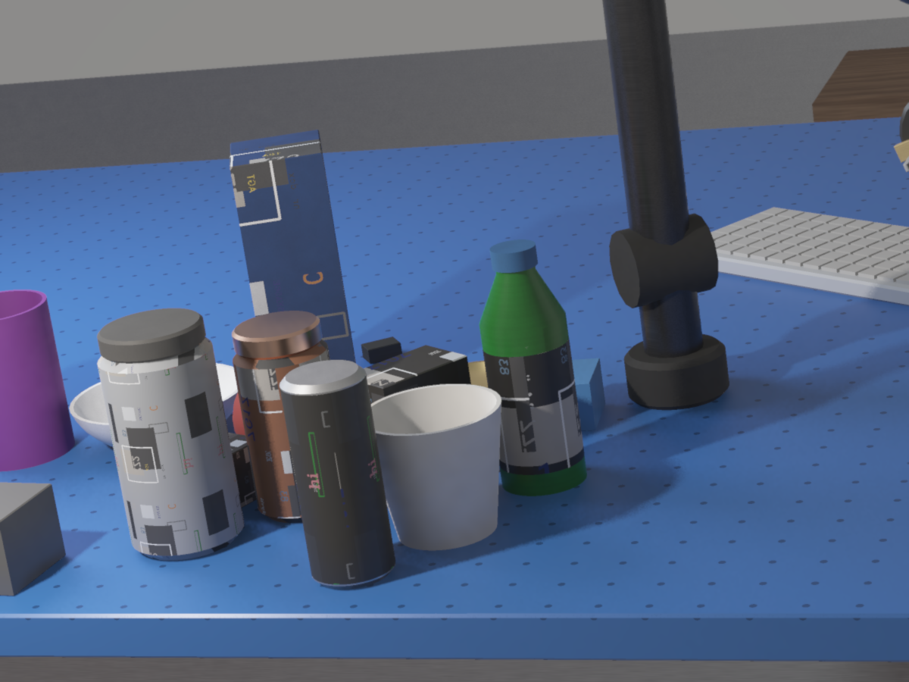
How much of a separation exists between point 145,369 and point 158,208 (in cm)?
95.8

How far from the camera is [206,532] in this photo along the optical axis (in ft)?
5.461

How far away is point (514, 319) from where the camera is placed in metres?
1.658

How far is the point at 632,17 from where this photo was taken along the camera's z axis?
68.26 inches

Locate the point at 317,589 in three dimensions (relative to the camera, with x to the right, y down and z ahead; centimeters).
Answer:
(-8.4, 15.4, 159.4)

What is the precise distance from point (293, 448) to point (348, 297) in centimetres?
62.3

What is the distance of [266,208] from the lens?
1.852 m

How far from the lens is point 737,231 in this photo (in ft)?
7.051

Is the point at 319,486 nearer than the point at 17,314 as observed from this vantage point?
Yes

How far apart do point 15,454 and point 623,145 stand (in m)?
0.498

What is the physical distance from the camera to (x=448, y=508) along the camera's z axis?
1613 millimetres

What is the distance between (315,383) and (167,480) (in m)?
0.154

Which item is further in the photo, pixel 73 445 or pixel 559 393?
pixel 73 445

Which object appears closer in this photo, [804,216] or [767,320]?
[767,320]

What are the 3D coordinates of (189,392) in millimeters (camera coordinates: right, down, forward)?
(-168, 33, 1639)

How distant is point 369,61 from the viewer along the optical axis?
21.352 feet

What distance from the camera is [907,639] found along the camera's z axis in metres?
1.448
